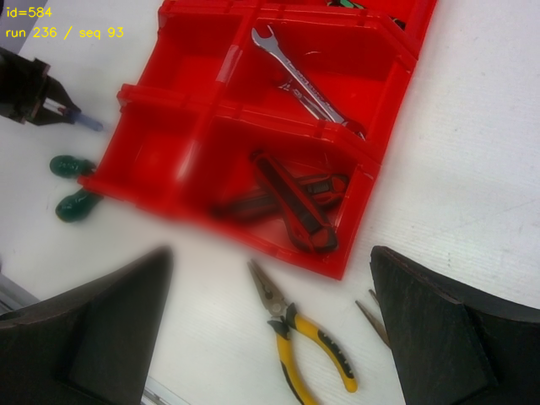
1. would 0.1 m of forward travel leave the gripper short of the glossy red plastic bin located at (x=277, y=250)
No.
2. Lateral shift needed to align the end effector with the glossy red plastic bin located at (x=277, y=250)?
Roughly 0.006 m right.
